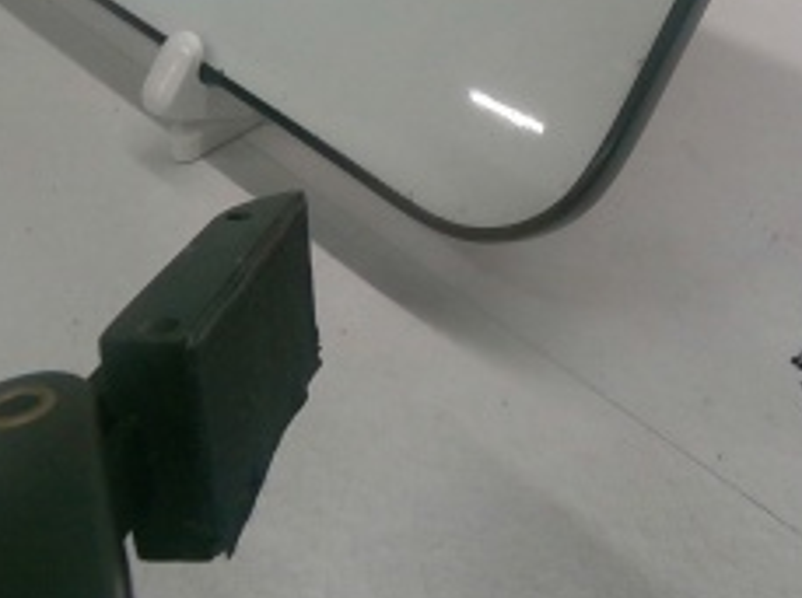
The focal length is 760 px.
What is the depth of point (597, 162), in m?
0.150
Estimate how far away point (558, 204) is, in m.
0.154
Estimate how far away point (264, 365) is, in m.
0.083
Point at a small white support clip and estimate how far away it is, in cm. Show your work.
Position in the image: (204, 120)
Endpoints: (159, 62), (223, 145)
Size in pixels = √((223 - 159)² + (145 - 62)²) = 105 px
True size ≈ 3.0 cm
Depth = focal length · true size / size in pixels = 760 · 3.0 / 105 = 21.7 cm
